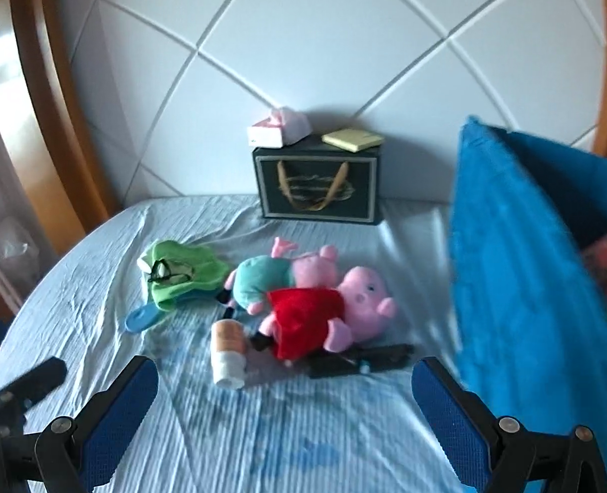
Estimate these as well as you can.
Measured from the camera, the point at (258,294) is 47.1cm away.
In camera coordinates, the point at (187,312) has a depth of 54.3cm.
The point at (389,343) is at a depth of 45.7cm.
Relative to the camera, the point at (353,424) sits at a depth of 37.2cm.
The z-distance from the camera to the point at (323,314) is 42.2cm.
Relative to the camera, the point at (146,333) sits at a depth of 50.2cm.
The actual distance between the point at (146,333) and the point at (187,312) is close to 8.9cm.
Relative to the camera, the point at (311,129) sits at a depth of 70.9cm.
